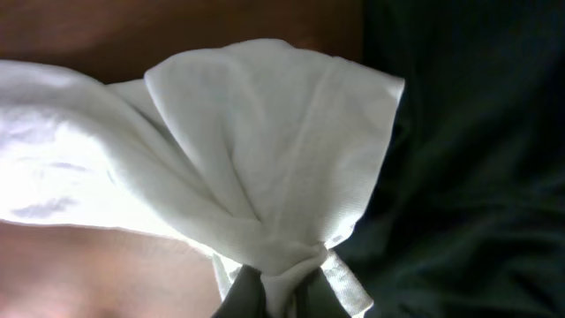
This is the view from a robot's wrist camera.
Give me the range from the camera to the surface at (478,303). (Unit: millimetres)
Answer: 141 millimeters
Give me the range from the camera to the surface at (217,304). (Unit: millimetres)
Answer: 282 millimeters
Give me the range from the camera to the surface at (322,47). (Unit: millimetres)
Answer: 138 millimeters
Give me the range from the camera to the surface at (452,13). (Unit: millimetres)
Answer: 109 millimeters
